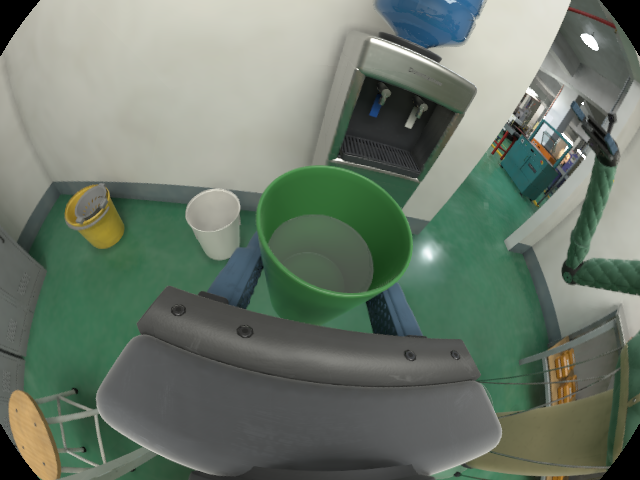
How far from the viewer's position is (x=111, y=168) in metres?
0.846

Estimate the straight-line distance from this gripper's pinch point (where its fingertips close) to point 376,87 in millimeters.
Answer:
549

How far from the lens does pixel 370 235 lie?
0.443ft

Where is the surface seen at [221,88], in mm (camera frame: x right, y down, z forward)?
(-367, -564, 636)

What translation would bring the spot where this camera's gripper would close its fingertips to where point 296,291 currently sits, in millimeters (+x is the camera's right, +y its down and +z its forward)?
(-8, 9, -67)

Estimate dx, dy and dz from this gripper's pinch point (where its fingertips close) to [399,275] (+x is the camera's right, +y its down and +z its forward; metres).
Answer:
(0.034, 0.004, -0.065)

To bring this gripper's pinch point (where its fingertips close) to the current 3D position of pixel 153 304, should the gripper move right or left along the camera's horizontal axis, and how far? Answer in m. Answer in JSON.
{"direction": "left", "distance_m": 0.047}

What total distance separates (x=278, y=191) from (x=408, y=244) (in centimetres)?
6.9

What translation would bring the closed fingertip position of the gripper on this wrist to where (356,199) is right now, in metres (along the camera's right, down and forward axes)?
(0.023, -0.035, -0.022)

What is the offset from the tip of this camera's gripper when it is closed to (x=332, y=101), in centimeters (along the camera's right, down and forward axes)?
(4.0, -43.9, 44.2)

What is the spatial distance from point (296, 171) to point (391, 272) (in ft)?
0.227

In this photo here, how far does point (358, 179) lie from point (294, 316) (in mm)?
88

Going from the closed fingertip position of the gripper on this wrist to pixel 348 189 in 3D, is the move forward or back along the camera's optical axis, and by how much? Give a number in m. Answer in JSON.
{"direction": "back", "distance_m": 0.025}

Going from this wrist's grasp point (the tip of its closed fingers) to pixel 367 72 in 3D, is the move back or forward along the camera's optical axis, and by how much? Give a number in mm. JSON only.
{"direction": "forward", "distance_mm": 214}

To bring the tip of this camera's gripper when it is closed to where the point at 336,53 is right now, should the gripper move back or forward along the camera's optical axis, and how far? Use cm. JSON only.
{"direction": "forward", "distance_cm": 40.3}

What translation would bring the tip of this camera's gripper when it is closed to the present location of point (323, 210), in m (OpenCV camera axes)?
(0.004, -0.030, -0.010)

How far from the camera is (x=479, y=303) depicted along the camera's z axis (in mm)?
1202

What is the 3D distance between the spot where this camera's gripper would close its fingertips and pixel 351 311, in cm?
93.7

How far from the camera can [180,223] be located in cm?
106.5

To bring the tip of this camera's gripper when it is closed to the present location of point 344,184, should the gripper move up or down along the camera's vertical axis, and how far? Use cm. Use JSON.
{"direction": "up", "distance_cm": 4.3}
